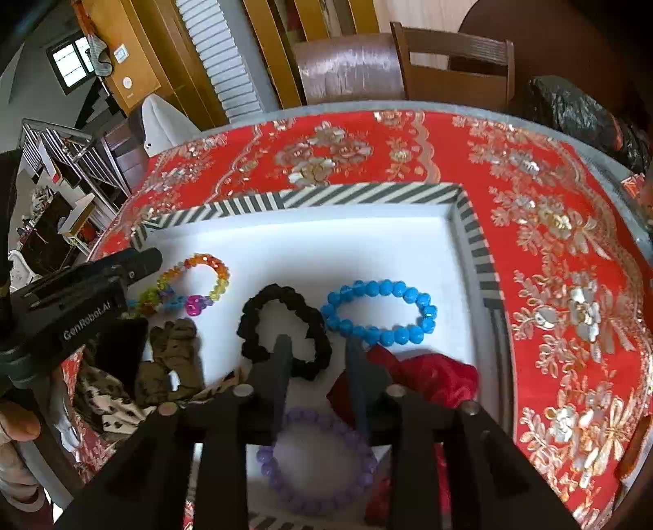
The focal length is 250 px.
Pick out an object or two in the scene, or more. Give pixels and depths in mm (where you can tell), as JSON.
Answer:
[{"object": "red cloth", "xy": [433, 377], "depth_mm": 111}, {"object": "black scrunchie", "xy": [286, 322], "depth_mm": 170}, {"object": "red tablecloth", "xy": [551, 245]}, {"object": "striped tray", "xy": [469, 228], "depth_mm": 147}]

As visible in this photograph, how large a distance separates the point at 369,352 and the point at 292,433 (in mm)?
67

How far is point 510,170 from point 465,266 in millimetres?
178

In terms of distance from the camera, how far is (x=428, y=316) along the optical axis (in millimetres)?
144

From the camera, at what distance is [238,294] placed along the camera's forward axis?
7.54 inches

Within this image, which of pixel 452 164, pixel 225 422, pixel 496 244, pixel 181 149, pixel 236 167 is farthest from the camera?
pixel 181 149

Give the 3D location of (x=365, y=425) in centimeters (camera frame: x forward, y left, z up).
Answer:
(6.9, -1.6, -4.7)

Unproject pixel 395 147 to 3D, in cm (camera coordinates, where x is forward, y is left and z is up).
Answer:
(26.3, -9.8, 16.0)

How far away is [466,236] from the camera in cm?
15.4

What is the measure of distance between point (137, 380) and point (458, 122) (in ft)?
1.60

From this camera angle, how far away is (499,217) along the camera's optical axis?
177 millimetres

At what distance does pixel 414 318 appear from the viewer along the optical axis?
151 millimetres

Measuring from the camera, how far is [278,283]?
0.19 meters

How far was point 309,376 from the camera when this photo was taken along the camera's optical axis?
0.14 m

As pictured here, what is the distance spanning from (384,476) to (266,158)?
1.185 ft

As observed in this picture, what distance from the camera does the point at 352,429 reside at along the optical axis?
0.392ft

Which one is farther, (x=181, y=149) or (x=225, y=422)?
(x=181, y=149)

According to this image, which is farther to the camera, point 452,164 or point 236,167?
point 236,167
